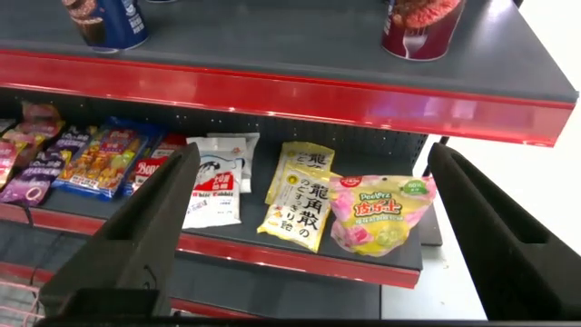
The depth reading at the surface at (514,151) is 1471 mm.
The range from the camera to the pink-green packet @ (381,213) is 529 mm.
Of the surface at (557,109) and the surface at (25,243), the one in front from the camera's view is the surface at (557,109).
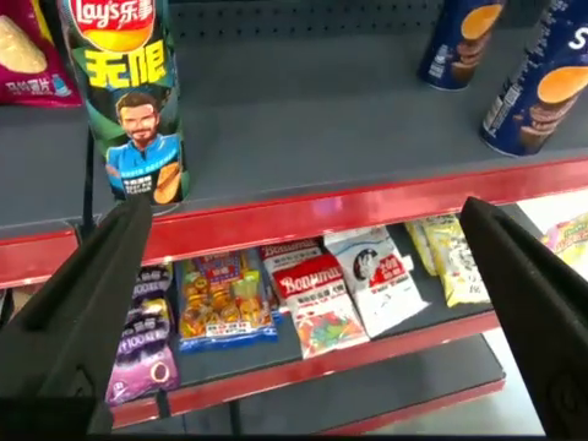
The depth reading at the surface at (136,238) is 115 mm.
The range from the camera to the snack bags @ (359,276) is 760 mm.
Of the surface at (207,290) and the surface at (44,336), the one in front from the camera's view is the surface at (44,336).
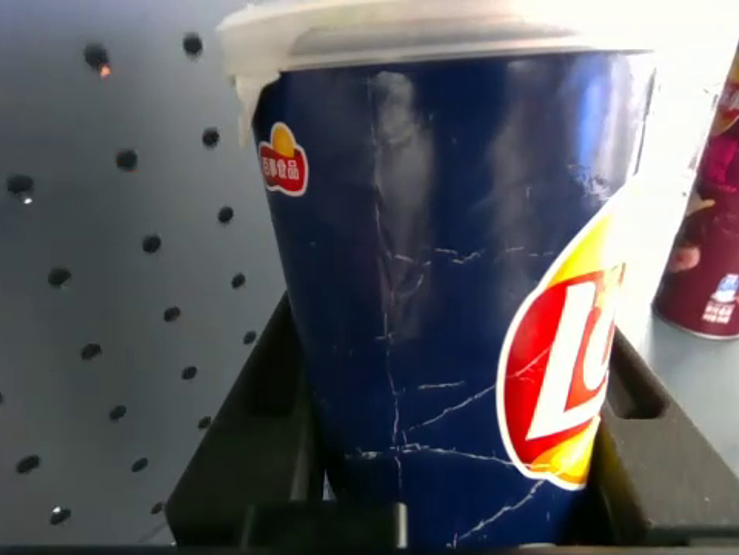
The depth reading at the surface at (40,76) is 131 mm.
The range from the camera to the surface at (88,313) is 171 mm.
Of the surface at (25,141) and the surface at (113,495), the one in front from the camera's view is the surface at (25,141).
